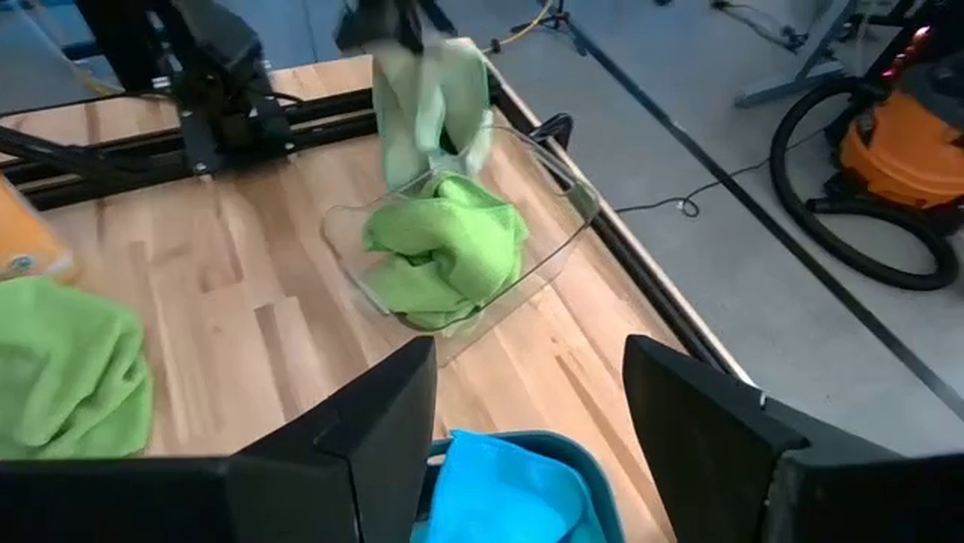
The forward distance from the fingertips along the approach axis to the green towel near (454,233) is 30.6 cm.
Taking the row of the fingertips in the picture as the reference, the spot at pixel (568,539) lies below it.
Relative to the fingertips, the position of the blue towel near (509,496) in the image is lower.
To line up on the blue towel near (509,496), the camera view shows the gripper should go down.
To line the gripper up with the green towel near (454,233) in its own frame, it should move 4.3 cm left and 6.1 cm down.
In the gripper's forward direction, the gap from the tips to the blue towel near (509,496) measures 16.5 cm.
